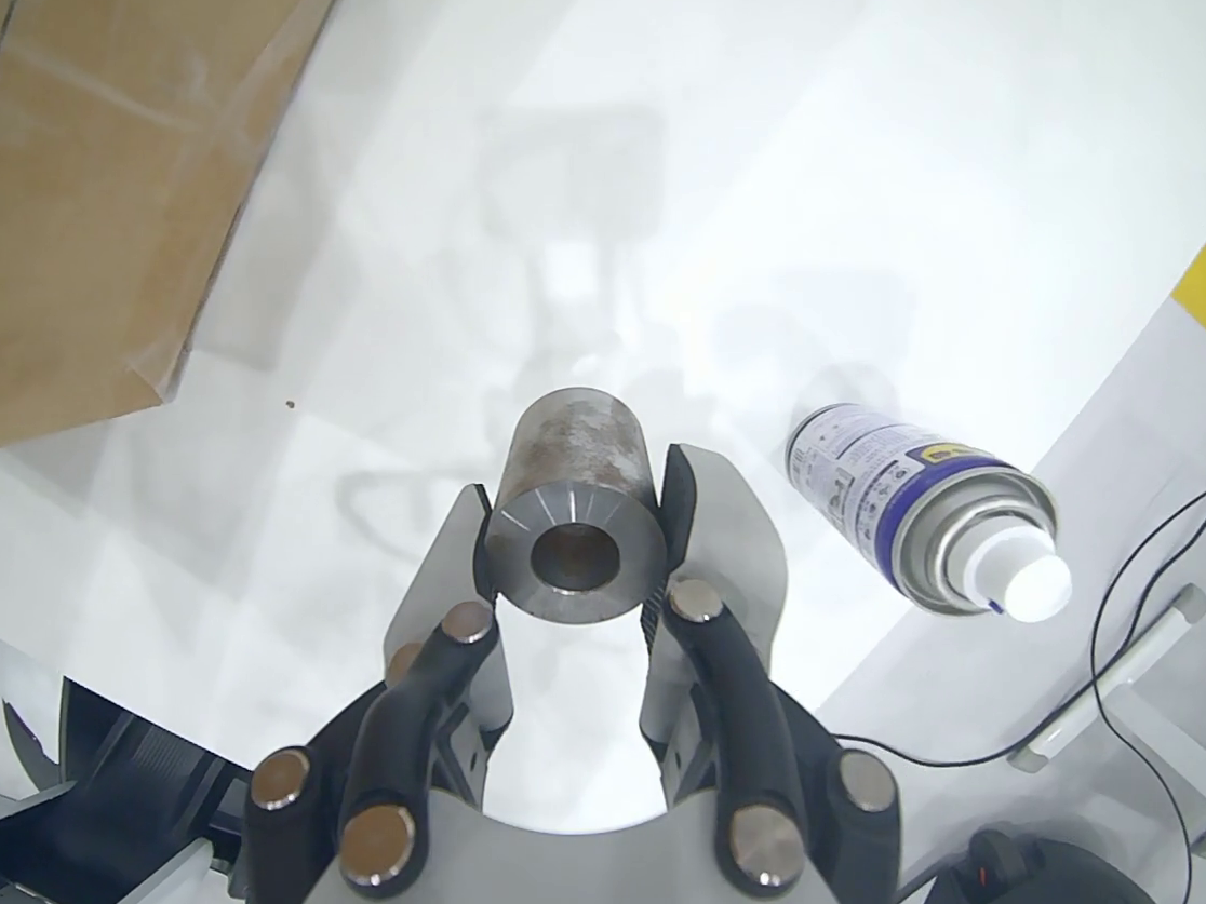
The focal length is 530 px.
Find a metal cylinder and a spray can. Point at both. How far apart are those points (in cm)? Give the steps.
Metal cylinder: at (575, 502), depth ≈ 10.0 cm
Spray can: at (918, 520), depth ≈ 13.9 cm
Difference in the image plane ≈ 9.3 cm
Depth difference = 13.9 − 10.0 = 3.9 cm
Straight-line distance = √(difference in the image plane² + depth difference²) = √(9.3² + 3.9²) = 10.1 cm
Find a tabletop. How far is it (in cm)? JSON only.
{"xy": [678, 165], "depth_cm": 19.1}
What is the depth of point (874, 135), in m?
0.182
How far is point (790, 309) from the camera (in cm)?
20.5
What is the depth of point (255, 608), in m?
0.268
